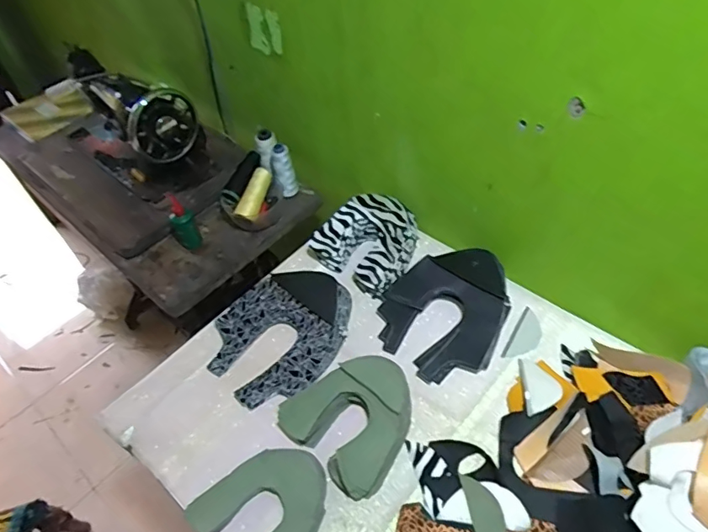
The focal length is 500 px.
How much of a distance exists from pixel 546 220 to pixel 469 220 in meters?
0.150

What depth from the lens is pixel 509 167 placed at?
2.366 ft

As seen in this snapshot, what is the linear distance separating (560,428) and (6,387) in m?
1.685

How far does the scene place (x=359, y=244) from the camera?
0.912 m

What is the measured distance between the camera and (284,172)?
999 mm

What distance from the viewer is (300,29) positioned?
850 millimetres

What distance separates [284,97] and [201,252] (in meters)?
0.333

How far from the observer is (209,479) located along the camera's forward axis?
2.244 ft

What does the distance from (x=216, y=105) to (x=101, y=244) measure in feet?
1.308

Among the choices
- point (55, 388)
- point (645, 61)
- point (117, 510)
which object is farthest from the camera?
point (55, 388)

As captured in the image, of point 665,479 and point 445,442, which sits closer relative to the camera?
point 665,479

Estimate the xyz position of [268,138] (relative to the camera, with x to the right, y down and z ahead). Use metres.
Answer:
(-0.172, -0.253, 1.006)

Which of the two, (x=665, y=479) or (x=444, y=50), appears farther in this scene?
(x=444, y=50)

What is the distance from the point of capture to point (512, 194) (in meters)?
0.753

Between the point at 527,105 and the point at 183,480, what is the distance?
2.232ft

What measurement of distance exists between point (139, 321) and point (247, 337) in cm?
106.8

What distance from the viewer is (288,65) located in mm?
906

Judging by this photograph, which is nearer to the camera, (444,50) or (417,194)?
(444,50)

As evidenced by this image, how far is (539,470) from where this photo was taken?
649 mm

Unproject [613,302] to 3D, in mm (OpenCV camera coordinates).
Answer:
(387, 55, 758)

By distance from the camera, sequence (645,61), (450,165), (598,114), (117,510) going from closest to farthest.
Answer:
1. (645,61)
2. (598,114)
3. (450,165)
4. (117,510)

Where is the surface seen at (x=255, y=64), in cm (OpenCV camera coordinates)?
(-21.2, -43.2, 109.0)

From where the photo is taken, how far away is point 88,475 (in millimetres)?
1376
